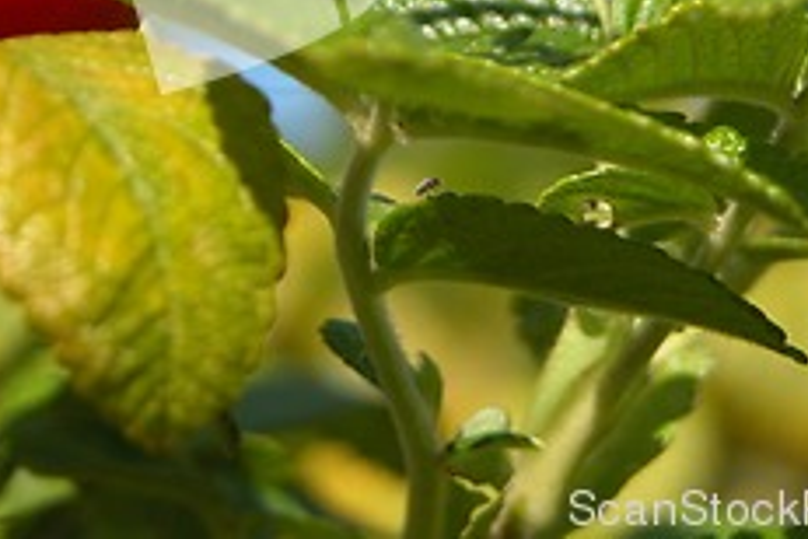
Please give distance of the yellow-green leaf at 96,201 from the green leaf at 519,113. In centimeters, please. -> 2.0
